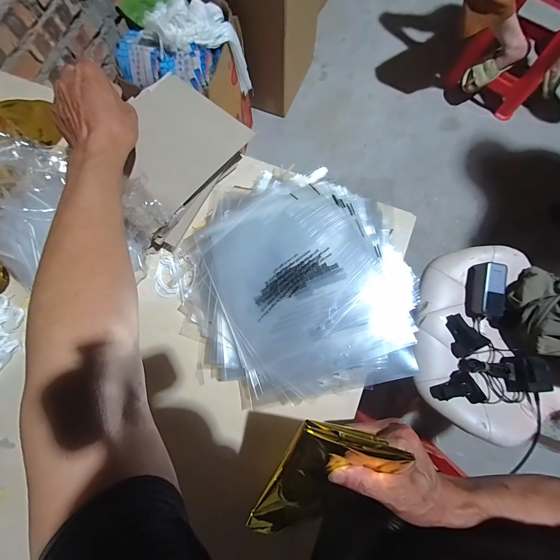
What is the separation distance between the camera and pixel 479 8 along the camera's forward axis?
0.963 m

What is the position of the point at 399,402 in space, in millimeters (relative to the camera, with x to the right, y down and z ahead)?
(466, 479, 1056)

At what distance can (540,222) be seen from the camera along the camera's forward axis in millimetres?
1112

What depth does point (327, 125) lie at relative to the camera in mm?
1270

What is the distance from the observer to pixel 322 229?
36.2cm

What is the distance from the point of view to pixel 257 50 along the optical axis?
1.130 m

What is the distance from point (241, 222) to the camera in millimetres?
369

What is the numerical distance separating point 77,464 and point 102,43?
1.285 metres

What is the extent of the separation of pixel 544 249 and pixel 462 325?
32.47 inches

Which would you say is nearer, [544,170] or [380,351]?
[380,351]

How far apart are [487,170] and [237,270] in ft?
4.598

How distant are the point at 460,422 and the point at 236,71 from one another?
1.264 metres

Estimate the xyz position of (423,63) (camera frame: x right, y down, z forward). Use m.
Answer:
(0.824, -1.239, 1.549)

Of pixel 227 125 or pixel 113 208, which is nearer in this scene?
pixel 113 208

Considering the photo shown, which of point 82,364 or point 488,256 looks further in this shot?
point 488,256

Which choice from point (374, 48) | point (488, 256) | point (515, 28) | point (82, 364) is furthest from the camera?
point (374, 48)

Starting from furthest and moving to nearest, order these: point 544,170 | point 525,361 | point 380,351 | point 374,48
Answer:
point 374,48 > point 544,170 > point 525,361 > point 380,351

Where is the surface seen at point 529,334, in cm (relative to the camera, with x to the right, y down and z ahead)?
(57.6, 12.5, 62.3)

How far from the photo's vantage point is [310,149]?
4.271ft

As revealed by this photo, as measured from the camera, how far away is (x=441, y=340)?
0.685 meters

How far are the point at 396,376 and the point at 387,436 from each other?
77 millimetres

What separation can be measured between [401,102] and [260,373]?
158.5 cm

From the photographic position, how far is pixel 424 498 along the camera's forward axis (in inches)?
10.02
